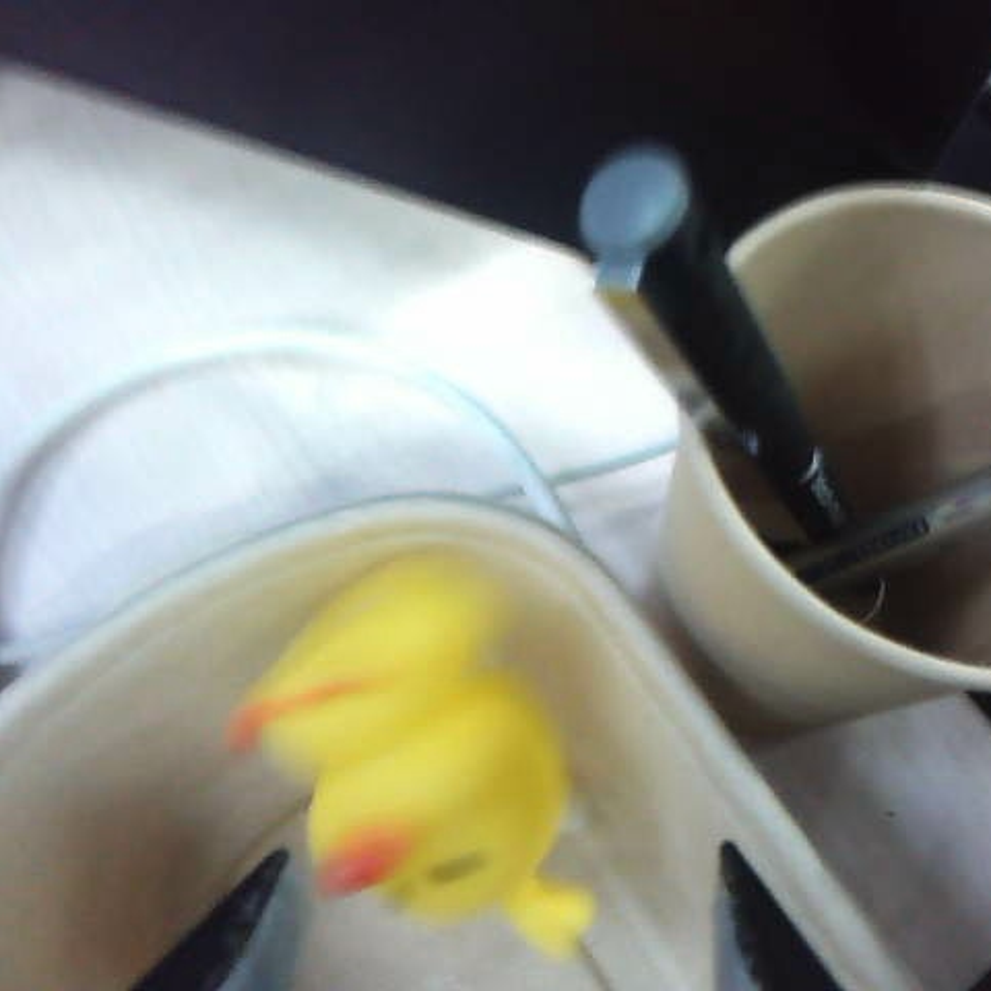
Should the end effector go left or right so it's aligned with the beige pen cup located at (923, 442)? right
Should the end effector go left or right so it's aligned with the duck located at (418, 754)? left
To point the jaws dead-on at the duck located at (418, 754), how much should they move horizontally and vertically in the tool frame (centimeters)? left by 2.2 cm, down by 3.3 cm
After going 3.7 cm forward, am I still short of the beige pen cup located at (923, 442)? yes
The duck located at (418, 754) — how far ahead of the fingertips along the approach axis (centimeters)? around 4.4 cm
